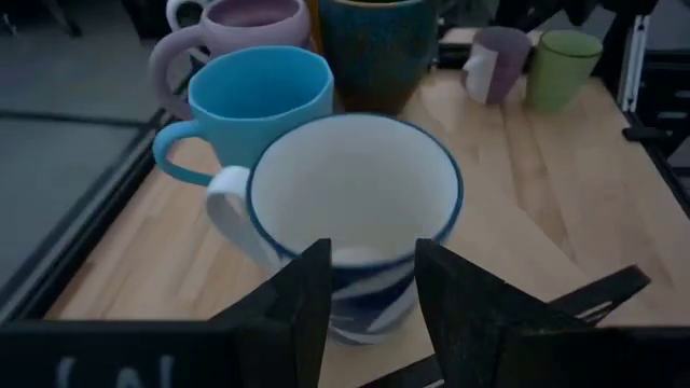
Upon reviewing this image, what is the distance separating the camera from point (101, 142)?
1.882 m

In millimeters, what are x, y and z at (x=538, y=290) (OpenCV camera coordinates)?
(200, 98, 364)

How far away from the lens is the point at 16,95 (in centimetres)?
224.6

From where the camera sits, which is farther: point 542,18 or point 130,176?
point 542,18

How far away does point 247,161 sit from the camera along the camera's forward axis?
8.23 inches

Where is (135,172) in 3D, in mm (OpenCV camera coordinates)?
(-303, -35, 495)

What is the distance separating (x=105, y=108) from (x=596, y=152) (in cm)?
248.7

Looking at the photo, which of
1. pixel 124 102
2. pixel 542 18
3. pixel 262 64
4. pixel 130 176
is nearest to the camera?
pixel 262 64

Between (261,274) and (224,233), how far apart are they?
227mm

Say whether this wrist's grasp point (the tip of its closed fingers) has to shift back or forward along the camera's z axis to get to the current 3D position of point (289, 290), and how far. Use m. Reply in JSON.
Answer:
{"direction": "back", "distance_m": 0.039}

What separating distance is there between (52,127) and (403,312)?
8.437ft

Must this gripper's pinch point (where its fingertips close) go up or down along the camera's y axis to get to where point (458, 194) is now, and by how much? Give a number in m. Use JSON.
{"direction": "up", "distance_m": 0.020}

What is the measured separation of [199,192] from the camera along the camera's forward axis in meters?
0.482

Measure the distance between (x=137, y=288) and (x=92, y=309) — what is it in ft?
0.152

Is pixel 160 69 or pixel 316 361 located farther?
pixel 160 69

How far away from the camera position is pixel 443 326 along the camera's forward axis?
0.083 meters

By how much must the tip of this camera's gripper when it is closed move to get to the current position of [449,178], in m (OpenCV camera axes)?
(0.032, -0.027, 0.037)

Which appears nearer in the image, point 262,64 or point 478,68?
point 262,64

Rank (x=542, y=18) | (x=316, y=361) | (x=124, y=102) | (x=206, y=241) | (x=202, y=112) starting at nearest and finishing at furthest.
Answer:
(x=316, y=361), (x=202, y=112), (x=206, y=241), (x=542, y=18), (x=124, y=102)

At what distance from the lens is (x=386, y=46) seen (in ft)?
0.884

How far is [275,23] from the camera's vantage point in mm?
245

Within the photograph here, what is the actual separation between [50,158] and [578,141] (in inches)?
90.47

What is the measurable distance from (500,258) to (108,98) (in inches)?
100.40

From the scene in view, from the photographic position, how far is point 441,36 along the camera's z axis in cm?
76.2

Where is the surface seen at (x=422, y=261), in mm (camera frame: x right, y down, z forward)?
(21, 18, 98)

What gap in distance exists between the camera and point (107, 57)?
2542 millimetres

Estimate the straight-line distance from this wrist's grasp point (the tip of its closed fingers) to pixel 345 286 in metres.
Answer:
0.019
